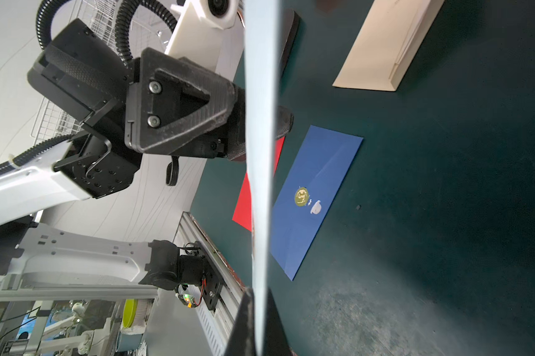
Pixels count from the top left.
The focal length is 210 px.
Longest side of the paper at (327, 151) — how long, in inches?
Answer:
About 8.4in.
